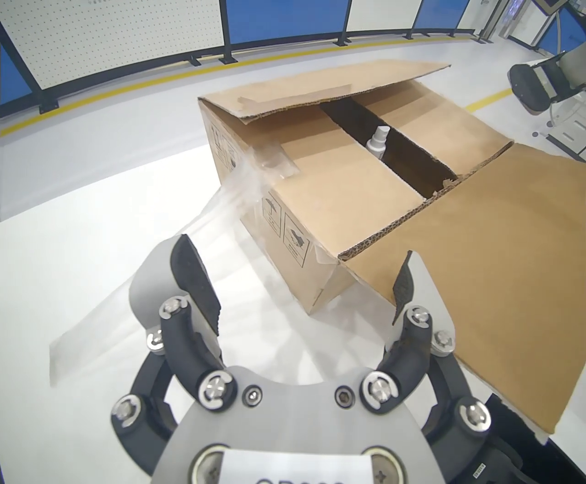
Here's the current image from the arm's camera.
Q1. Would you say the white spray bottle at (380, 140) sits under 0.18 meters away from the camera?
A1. No

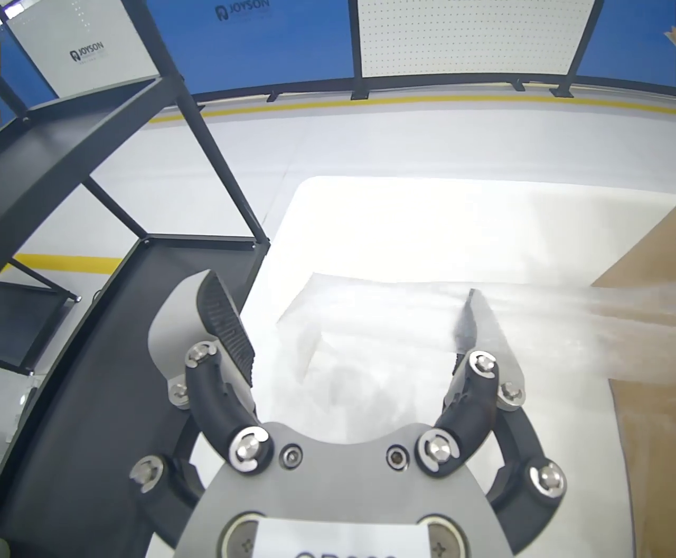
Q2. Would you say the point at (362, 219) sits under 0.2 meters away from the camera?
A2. No

